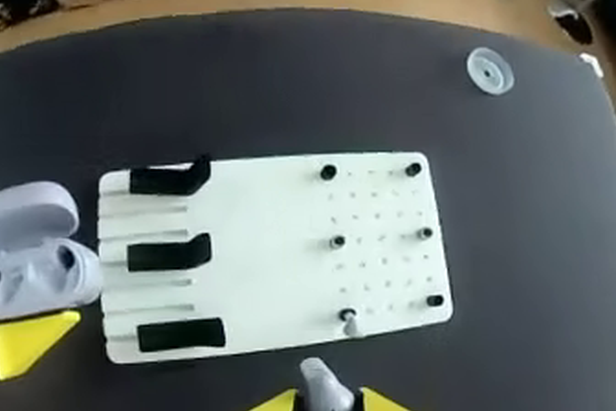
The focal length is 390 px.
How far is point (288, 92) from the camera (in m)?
0.341
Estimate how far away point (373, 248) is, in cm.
33.1
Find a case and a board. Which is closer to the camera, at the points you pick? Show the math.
Case: at (35, 277), depth ~ 10.1 cm
Board: at (274, 255), depth ~ 30.9 cm
Comparison: 10.1 < 30.9
Closer: case
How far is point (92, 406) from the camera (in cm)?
25.6
